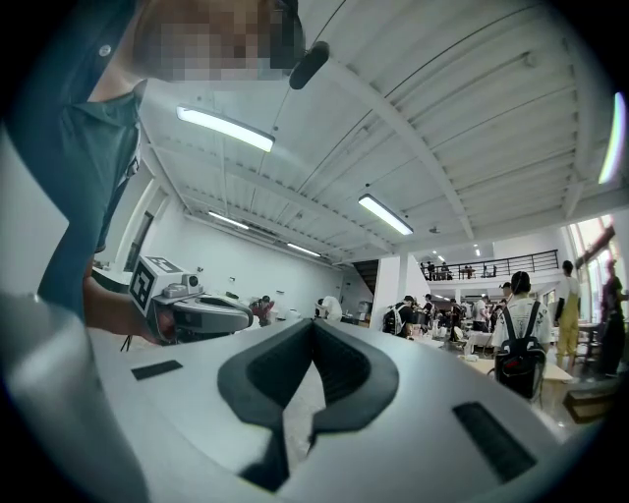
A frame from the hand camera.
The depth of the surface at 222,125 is 1.0 m.
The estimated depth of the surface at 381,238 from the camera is 3.4 m.
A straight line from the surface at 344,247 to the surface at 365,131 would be 3.0 m long.
